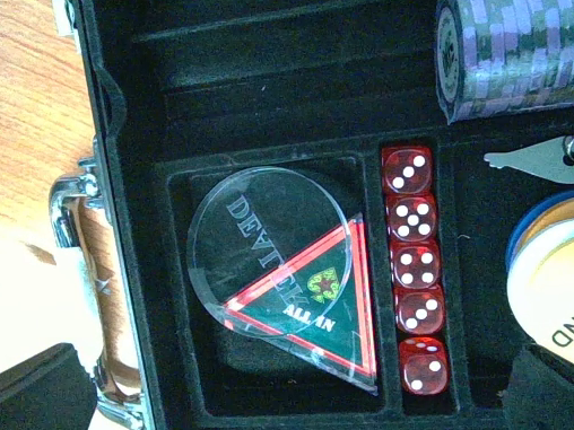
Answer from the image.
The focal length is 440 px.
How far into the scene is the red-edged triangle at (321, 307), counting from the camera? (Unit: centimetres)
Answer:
17cm
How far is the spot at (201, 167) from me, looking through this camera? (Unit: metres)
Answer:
0.15m
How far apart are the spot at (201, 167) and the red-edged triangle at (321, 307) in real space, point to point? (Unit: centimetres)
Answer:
7cm
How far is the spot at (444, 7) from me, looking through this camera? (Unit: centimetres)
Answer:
13cm
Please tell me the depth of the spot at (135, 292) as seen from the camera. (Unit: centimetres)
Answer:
15cm
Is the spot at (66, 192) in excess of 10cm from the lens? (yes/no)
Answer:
yes
